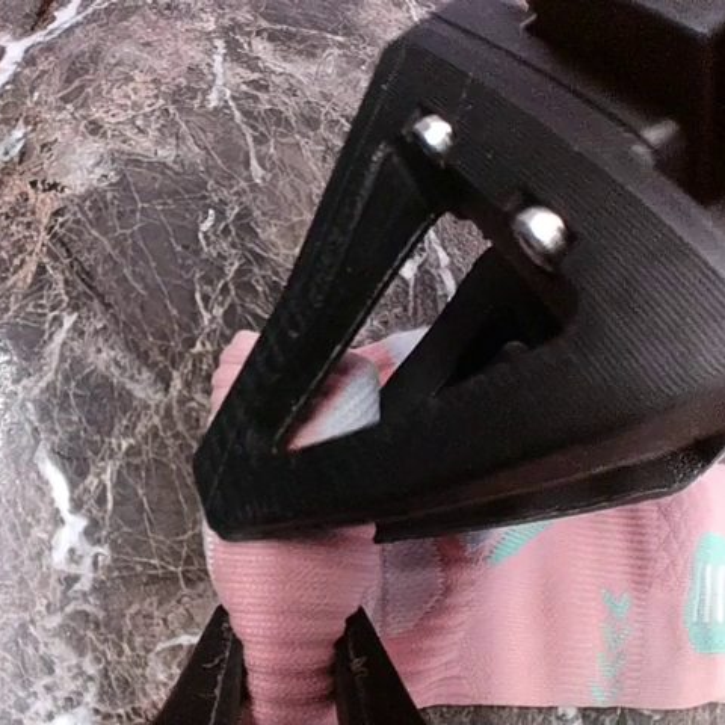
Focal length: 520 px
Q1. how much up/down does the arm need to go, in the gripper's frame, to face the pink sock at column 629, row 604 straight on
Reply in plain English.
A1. Moving 2.7 centimeters down aligns it.

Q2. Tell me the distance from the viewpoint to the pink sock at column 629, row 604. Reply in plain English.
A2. The pink sock at column 629, row 604 sits about 11.7 centimeters away.

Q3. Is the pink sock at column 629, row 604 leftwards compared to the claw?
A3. no

